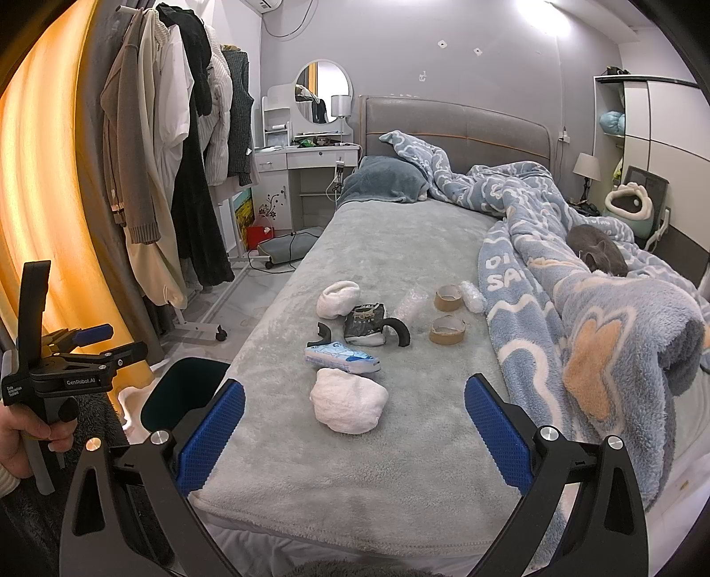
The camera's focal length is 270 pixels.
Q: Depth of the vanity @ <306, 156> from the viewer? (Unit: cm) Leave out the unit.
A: 161.5
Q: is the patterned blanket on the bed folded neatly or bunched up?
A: It's bunched up along the right side of the bed.
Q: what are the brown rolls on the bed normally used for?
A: taping up boxes and packages
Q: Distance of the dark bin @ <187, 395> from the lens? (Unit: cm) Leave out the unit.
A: 54.9
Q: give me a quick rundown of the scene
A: It's a bedroom with a large bed, and a few small items like tape rolls, a packet and white cloth bundles are laid out on it. Clothes hang on a rack by a yellow curtain on the left, with a white dressing table behind. Gripper jaws with blue pads show at the bottom of the view.
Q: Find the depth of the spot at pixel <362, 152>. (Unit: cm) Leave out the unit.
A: 164.8
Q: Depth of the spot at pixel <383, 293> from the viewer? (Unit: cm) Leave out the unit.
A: 47.2
